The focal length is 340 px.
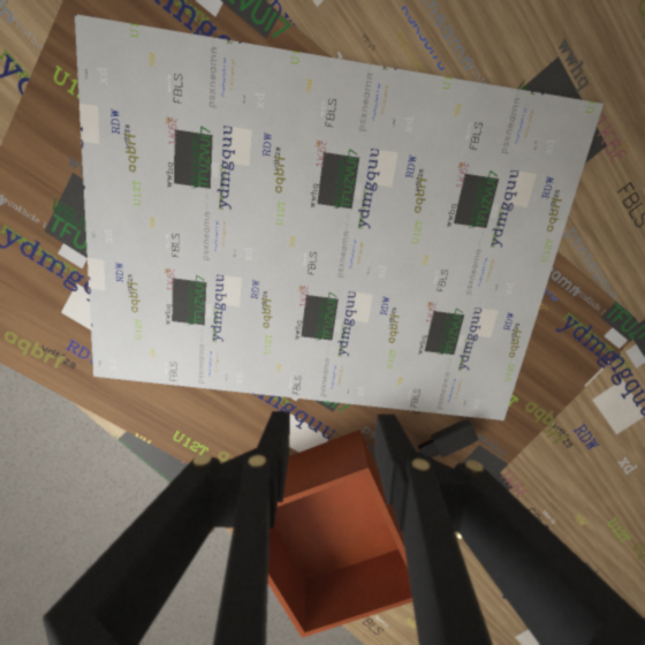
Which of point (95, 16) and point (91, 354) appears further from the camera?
point (91, 354)

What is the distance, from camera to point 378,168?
8.10 inches

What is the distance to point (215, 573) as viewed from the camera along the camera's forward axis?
3.937 ft

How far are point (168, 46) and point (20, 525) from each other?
5.048 ft

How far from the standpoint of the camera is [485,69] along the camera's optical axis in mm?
194

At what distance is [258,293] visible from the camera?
225 mm

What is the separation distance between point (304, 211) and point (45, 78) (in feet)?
0.518

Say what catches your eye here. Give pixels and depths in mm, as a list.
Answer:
- plug (449, 440): 249 mm
- tray (335, 539): 279 mm

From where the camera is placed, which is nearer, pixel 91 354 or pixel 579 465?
pixel 91 354

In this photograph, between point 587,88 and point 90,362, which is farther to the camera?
point 90,362

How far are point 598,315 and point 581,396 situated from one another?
0.206ft

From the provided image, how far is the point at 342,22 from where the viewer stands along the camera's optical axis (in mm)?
186

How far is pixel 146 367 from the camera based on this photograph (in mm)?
237

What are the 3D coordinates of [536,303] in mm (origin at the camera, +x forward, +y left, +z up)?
(231, -144, 13)

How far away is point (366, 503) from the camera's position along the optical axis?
27.0 centimetres

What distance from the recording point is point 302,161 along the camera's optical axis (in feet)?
0.668

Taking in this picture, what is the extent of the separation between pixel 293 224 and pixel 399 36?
0.381 ft

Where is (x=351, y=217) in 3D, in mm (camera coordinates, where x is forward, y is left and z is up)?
(213, -18, 65)
